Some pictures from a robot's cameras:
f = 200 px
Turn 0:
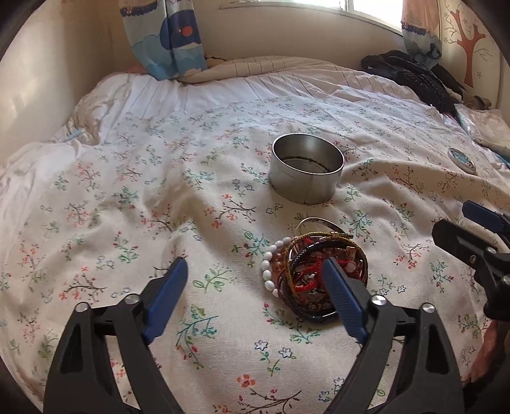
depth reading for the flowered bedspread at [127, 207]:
24 centimetres
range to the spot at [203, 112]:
48 centimetres
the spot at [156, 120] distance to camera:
48 centimetres
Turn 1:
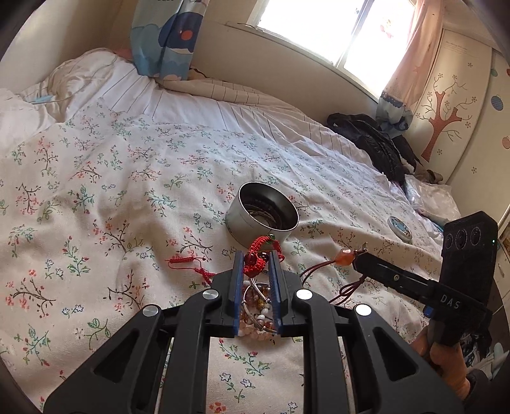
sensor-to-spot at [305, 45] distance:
95 centimetres
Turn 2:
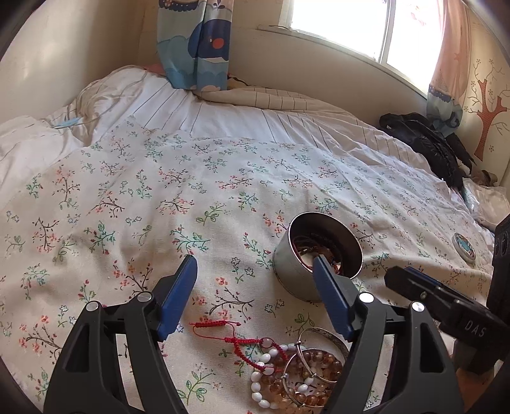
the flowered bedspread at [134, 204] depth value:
25 centimetres
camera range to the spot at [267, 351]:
14 centimetres
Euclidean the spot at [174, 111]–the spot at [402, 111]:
132 centimetres
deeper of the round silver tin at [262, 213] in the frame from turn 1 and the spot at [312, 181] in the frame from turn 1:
The spot at [312, 181] in the frame from turn 1
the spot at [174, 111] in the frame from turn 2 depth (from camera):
55 centimetres
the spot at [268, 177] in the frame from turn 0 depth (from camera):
28 centimetres
